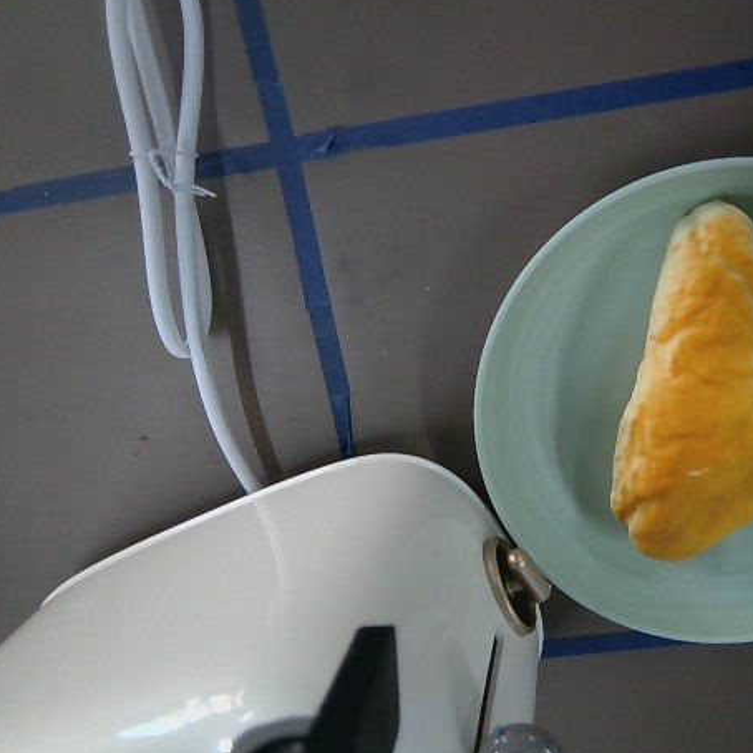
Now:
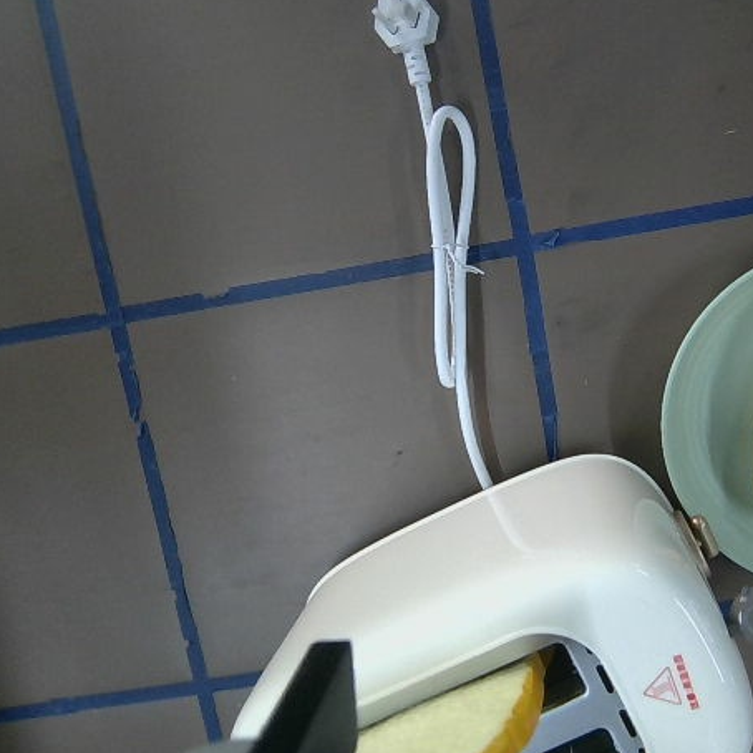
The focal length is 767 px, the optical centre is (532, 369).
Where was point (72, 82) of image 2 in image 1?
out of view
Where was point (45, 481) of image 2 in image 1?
out of view
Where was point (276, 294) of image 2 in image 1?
out of view
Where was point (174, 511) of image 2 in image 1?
out of view
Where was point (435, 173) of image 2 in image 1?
[123, 39]
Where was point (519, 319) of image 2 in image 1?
[287, 260]
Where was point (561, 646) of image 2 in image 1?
out of view
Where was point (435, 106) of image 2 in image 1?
out of view
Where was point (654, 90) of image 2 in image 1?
out of view
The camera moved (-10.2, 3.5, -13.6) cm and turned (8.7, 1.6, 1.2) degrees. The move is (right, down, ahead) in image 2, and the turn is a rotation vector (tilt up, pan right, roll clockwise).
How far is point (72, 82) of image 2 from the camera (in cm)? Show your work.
Match in image 1: out of view, so can't triangulate
Depth by eye ~ 43.6 cm
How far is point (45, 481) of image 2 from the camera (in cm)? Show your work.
Match in image 1: out of view, so can't triangulate
Depth by eye ~ 47.5 cm
